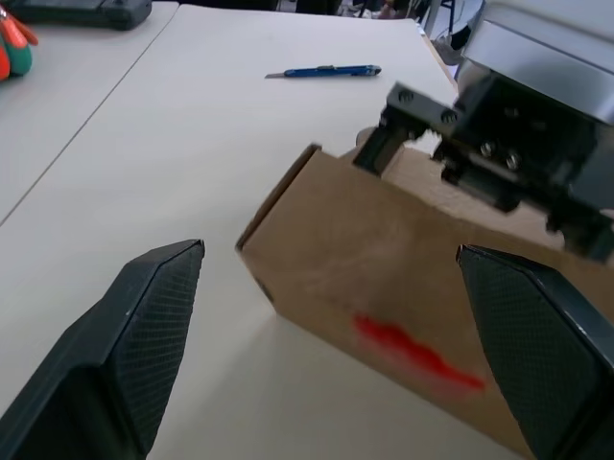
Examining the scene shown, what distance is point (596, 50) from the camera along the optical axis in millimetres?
94

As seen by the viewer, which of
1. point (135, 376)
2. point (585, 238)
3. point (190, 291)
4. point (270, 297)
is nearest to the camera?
point (135, 376)

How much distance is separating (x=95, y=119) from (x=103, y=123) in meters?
0.012

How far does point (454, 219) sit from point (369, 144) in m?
0.059

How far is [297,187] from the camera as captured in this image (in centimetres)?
14.4

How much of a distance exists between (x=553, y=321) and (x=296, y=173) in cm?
10.2

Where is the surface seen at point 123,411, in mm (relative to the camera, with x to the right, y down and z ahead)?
(-30, 29, 61)

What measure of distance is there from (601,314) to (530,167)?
0.078m

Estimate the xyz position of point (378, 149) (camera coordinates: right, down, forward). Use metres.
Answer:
(0.031, -0.036, 0.165)

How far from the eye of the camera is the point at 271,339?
0.659 ft

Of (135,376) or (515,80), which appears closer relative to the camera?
(135,376)

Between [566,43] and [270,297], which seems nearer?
[566,43]

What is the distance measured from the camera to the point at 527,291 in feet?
0.235

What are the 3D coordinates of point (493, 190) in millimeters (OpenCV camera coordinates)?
(69, -15, 139)

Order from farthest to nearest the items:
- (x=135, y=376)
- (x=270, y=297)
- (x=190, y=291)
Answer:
1. (x=270, y=297)
2. (x=190, y=291)
3. (x=135, y=376)

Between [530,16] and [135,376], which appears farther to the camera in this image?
[530,16]

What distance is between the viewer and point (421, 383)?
0.160 meters

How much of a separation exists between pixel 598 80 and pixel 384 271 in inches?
3.10

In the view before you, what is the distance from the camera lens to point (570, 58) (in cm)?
9.8

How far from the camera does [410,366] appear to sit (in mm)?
144

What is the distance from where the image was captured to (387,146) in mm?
165

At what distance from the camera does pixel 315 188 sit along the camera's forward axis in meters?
0.143

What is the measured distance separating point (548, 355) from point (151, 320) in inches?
2.78
